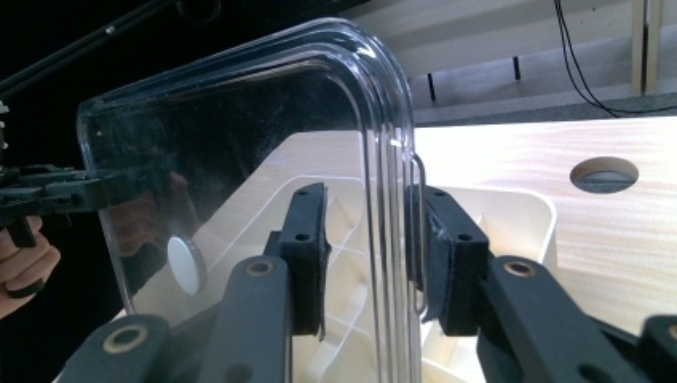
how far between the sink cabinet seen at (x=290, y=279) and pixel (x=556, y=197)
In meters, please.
I don't see the sink cabinet anywhere in the frame.

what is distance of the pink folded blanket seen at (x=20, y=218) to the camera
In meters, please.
I can't find the pink folded blanket in this picture.

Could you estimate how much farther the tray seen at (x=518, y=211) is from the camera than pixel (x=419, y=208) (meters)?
Approximately 0.169 meters

